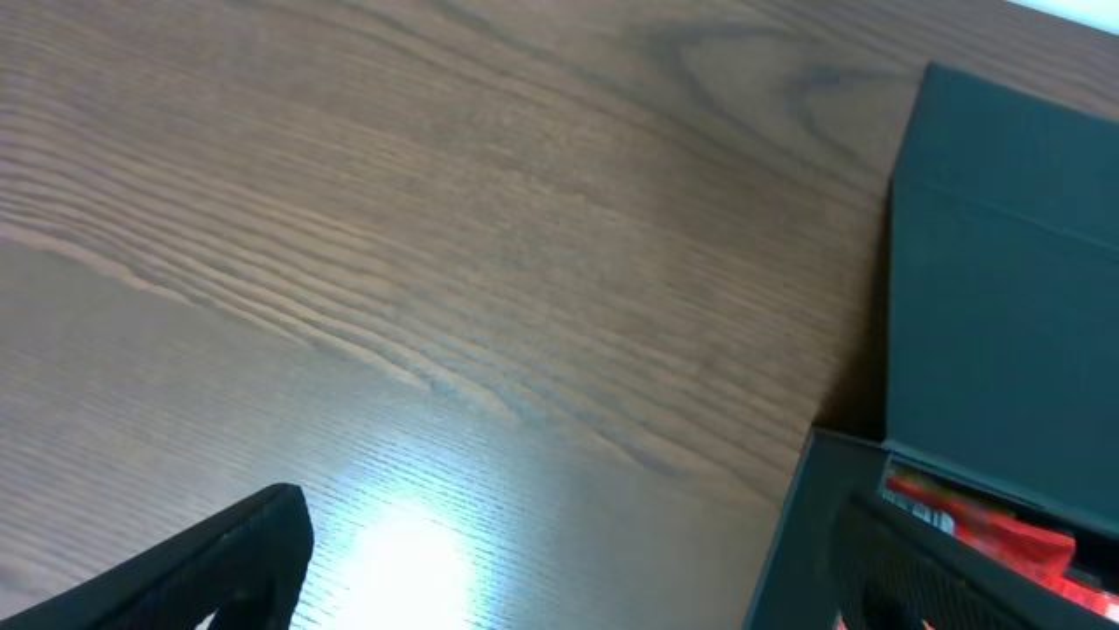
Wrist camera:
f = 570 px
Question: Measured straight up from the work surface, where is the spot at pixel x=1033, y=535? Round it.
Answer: 6 centimeters

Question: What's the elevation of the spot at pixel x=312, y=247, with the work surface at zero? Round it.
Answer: 0 centimeters

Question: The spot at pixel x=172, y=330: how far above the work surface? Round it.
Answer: 0 centimeters

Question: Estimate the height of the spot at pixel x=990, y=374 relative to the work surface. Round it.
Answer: 5 centimeters

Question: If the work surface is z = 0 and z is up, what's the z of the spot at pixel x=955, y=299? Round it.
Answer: 3 centimeters

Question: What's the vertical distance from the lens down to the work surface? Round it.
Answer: 35 centimeters

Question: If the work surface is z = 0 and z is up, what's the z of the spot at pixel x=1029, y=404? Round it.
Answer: 6 centimeters

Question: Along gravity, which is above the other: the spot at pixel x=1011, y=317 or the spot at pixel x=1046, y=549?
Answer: The spot at pixel x=1046, y=549

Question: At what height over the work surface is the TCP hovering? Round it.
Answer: 25 centimeters

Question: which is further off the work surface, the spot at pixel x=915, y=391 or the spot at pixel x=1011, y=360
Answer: The spot at pixel x=915, y=391

